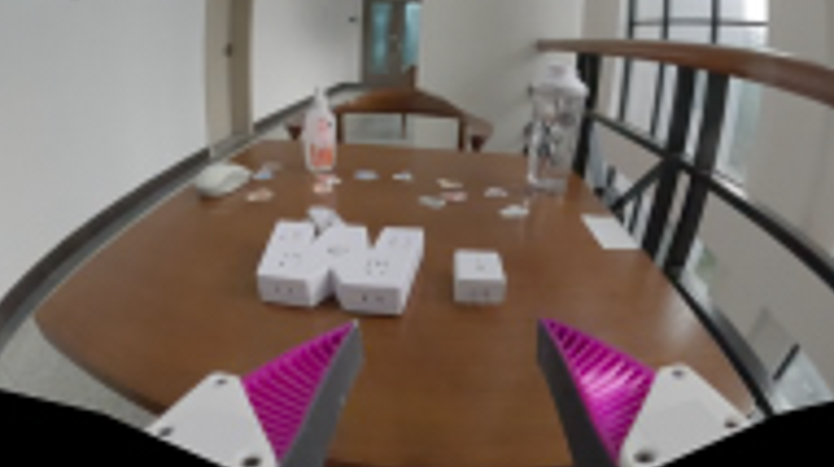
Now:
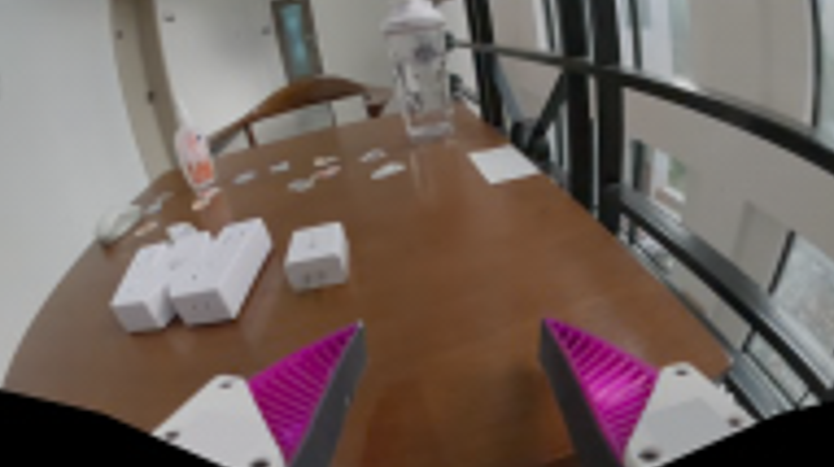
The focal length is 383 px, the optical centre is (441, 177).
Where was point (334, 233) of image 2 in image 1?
[495, 261]
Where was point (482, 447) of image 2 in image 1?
hidden
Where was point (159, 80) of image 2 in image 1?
[242, 38]
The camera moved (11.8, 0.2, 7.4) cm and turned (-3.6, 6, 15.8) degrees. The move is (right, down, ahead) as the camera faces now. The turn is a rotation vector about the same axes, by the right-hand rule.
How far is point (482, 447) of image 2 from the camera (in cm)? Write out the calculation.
Match in image 1: hidden, so can't triangulate
Depth by eye ≈ 14.2 cm
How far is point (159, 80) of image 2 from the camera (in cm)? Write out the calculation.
Match in image 1: (242, 38)
Lens distortion: too large to triangulate
Depth by eye ≈ 290.5 cm
